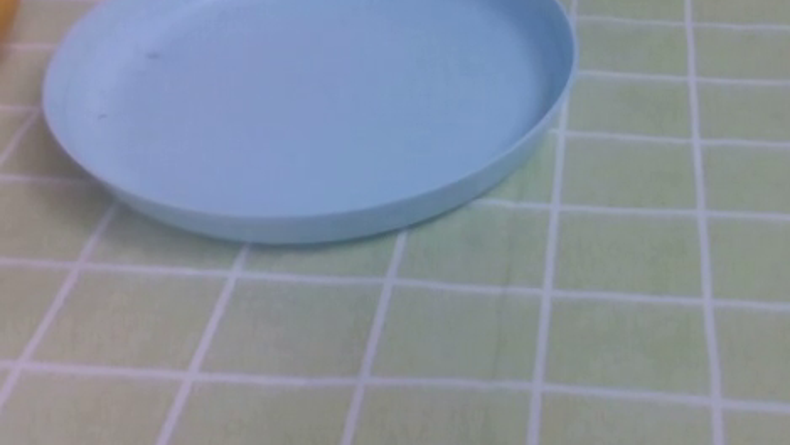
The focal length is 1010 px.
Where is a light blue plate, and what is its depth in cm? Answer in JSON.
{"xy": [302, 71], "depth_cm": 38.0}
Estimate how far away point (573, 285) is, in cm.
30.7
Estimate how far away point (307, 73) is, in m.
0.380
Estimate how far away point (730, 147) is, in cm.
35.8
